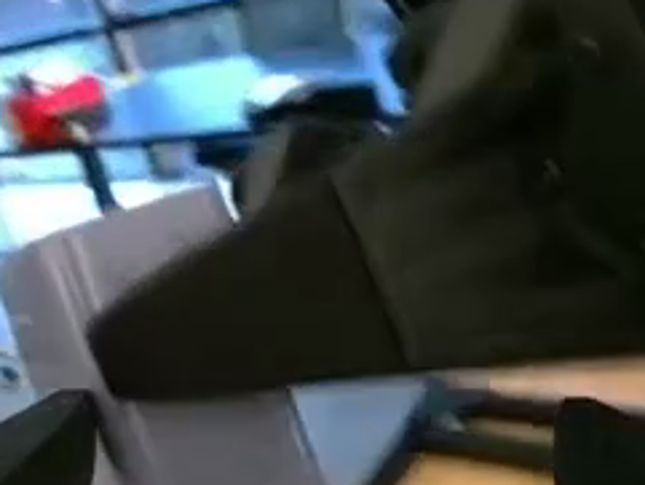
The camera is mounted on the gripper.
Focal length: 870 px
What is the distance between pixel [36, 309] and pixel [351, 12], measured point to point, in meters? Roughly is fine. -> 3.06 meters
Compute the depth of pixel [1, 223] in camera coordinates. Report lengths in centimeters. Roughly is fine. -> Its depth is about 479 centimeters.
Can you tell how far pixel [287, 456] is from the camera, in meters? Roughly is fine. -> That's 0.12 meters.
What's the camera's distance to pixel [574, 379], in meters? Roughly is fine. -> Depth: 0.78 meters.
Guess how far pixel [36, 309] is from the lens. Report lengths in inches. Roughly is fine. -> Roughly 4 inches.
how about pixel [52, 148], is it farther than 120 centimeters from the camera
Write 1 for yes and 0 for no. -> 1
